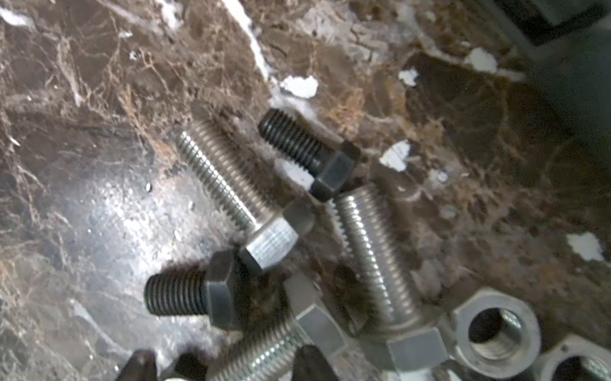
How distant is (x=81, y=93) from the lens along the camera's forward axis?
124 mm

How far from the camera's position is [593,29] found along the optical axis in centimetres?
9.6

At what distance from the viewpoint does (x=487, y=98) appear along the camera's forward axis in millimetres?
136

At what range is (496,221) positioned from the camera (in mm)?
139

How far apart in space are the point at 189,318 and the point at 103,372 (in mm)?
40

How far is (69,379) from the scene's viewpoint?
0.439 ft

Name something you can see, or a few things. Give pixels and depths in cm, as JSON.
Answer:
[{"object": "silver screw", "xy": [261, 366], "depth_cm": 12.2}]

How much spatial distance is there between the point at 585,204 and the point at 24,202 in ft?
0.639

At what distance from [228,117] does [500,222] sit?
0.313ft

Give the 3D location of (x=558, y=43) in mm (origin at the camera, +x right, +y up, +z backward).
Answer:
(63, 36, -108)

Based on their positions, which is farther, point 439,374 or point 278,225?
point 439,374

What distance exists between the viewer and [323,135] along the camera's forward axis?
0.434 feet

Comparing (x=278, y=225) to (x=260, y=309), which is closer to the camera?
(x=278, y=225)

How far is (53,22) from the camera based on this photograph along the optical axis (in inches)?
4.77

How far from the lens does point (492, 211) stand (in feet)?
0.455

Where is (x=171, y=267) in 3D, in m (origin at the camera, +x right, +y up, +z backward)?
(-0.050, -0.026, -0.133)

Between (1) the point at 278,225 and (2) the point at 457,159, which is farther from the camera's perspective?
(2) the point at 457,159
